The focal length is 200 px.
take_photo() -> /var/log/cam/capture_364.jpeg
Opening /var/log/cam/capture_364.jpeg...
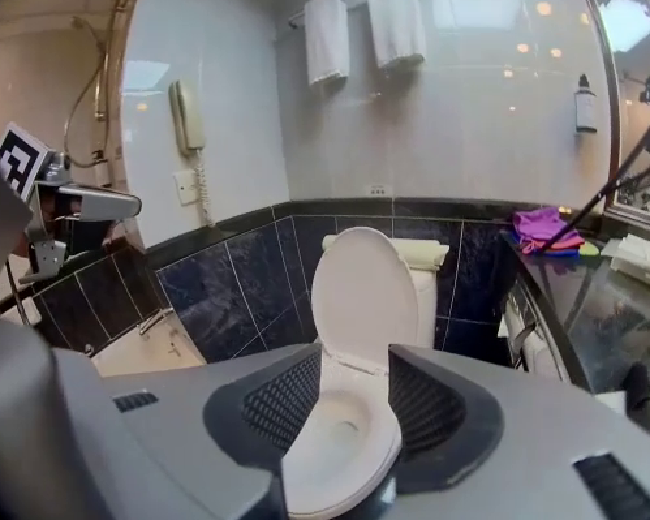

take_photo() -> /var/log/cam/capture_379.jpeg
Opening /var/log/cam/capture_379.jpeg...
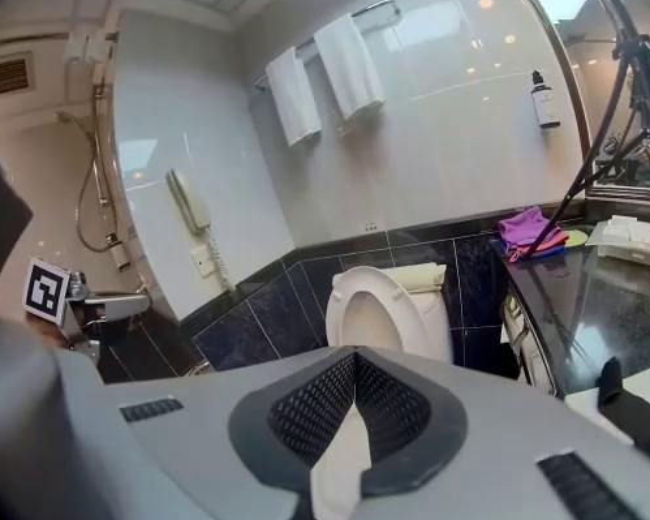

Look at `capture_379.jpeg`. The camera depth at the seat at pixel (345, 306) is 62.3cm.
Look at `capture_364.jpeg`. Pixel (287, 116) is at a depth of 68.4cm.
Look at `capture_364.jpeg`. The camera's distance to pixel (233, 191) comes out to 62.7cm.
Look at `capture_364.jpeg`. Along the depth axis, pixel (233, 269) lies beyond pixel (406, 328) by 17.6cm.
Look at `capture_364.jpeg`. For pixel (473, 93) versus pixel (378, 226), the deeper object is pixel (378, 226).
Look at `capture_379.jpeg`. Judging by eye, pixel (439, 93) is 39.9cm from the camera.
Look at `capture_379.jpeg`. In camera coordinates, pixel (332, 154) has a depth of 66.1cm.
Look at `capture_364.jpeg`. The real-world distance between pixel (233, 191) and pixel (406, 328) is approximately 69.3cm.
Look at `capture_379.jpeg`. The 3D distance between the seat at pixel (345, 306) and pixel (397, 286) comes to 18.1cm.
